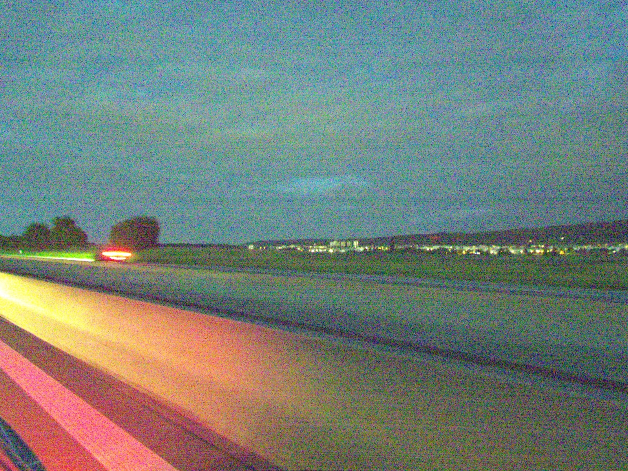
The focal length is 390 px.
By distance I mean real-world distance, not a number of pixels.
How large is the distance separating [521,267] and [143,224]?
4966 centimetres

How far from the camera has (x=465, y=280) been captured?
68.1ft

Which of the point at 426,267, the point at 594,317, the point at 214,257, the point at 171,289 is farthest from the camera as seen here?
the point at 214,257

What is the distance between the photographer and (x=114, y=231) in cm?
6092

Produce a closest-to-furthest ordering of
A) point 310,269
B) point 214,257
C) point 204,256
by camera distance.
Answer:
point 310,269
point 214,257
point 204,256

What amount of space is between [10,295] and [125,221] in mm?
55297

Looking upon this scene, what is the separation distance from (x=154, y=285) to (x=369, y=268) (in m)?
19.3

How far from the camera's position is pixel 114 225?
6140cm

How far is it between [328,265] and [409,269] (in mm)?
6000

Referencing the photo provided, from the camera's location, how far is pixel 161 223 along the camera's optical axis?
58671 millimetres

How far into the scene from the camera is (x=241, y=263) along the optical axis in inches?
1357

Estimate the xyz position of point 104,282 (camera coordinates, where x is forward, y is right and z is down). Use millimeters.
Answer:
(12678, -6798, 1483)

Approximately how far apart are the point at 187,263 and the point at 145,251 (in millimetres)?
19966

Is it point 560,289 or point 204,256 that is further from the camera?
point 204,256

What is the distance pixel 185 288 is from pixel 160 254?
42.5 m

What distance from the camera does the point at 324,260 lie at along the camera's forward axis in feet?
112

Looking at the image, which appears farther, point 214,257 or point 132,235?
point 132,235

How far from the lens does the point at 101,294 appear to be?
37.8 feet

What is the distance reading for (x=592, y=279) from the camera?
62.4ft

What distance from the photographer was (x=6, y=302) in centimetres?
806

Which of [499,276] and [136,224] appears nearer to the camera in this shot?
[499,276]

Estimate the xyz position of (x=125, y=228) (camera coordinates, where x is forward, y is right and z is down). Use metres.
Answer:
(59.43, -28.61, -1.03)

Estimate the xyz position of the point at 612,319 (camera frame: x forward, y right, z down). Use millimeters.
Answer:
(4127, 3138, 853)
